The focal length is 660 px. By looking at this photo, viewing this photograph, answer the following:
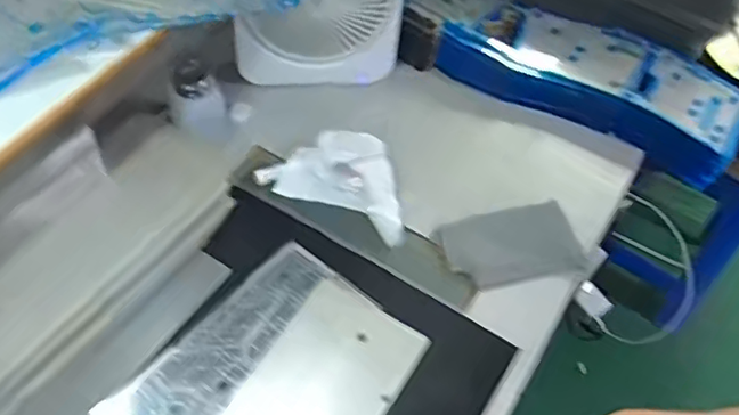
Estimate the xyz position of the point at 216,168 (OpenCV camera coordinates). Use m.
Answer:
(-0.155, -0.040, 0.663)

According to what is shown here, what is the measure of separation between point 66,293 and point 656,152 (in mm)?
712

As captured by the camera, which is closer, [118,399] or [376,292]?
[118,399]

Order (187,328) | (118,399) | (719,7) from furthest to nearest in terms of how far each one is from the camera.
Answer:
(719,7), (187,328), (118,399)

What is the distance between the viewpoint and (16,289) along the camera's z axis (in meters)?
0.591

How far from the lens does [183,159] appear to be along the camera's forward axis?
0.657 metres

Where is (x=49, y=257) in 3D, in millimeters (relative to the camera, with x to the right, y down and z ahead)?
(-301, 47, 607)

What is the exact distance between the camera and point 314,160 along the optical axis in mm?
752

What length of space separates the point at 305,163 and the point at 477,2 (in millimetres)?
349

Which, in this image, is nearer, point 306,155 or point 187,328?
point 187,328

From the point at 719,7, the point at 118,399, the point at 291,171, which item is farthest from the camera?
the point at 719,7

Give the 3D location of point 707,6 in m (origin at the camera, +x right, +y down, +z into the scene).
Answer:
(0.415, -0.247, 0.850)

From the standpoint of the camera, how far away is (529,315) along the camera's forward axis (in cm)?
67.9

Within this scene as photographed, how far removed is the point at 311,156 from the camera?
75.3 cm

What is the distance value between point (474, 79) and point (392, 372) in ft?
1.397

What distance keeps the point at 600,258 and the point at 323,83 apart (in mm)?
617

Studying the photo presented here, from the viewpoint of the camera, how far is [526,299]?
68.9 centimetres

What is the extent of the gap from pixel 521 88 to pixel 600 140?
120 mm

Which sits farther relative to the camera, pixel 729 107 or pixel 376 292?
pixel 729 107

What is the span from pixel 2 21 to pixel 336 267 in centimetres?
37.6

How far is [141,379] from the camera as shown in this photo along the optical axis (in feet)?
1.937

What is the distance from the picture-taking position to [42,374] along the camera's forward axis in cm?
55.8

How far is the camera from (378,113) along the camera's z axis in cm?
84.9
